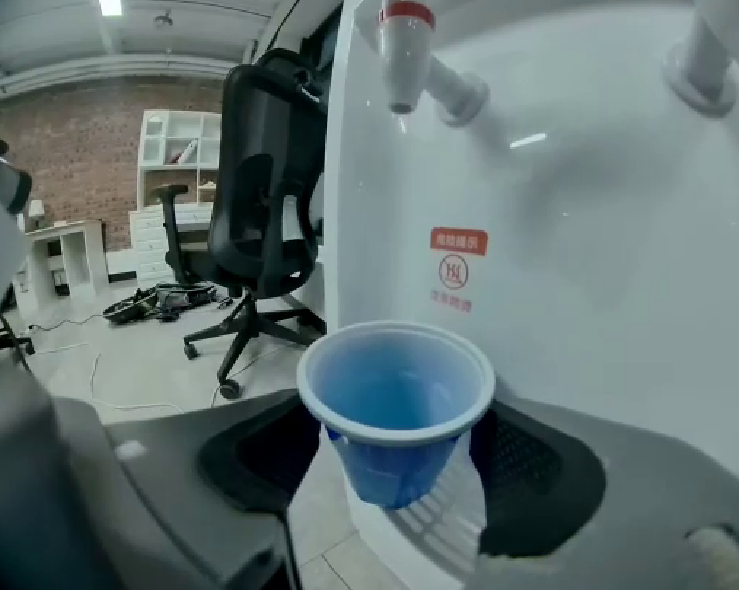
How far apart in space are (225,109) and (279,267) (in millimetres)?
477

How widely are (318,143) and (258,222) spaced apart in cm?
38.5

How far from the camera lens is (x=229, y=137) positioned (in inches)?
18.28

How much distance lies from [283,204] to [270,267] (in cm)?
20.5

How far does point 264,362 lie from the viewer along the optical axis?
860mm

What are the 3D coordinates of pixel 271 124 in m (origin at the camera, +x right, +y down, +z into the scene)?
(-0.309, -0.512, 0.547)

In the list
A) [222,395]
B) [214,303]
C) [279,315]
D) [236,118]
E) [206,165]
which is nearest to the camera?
[236,118]

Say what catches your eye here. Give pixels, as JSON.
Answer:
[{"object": "brick wall", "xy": [86, 111]}]

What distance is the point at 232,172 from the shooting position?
518mm

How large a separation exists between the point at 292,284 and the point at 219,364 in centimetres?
48.2

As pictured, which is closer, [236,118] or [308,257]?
[236,118]

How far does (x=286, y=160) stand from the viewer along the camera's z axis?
661 millimetres

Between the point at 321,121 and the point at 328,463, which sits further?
the point at 321,121

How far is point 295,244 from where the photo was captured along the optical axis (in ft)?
2.389

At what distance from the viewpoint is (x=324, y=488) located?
16.87 inches

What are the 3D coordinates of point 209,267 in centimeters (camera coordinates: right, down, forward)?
(-48.9, -8.0, 60.1)

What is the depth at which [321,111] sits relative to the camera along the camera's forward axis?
2.094 ft

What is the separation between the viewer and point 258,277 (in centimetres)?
65.0
